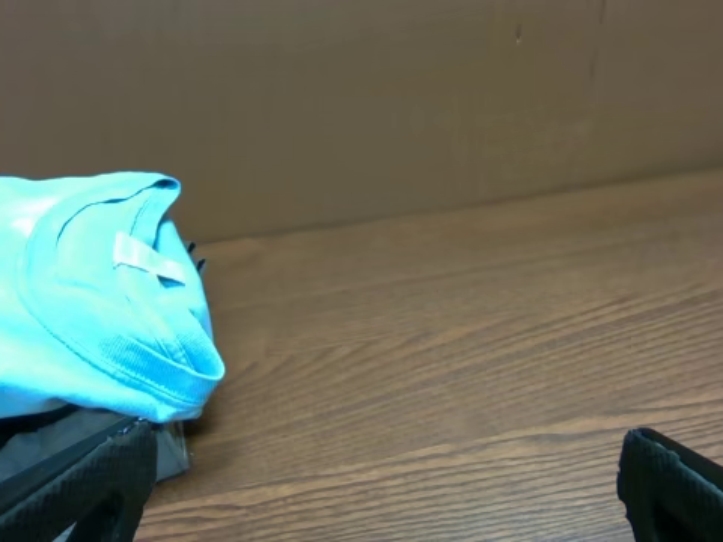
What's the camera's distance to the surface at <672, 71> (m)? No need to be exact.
Its depth is about 0.58 m.
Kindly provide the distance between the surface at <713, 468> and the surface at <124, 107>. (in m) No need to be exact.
Somewhere around 0.58 m.
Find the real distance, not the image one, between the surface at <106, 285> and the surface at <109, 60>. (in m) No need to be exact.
approx 0.32 m
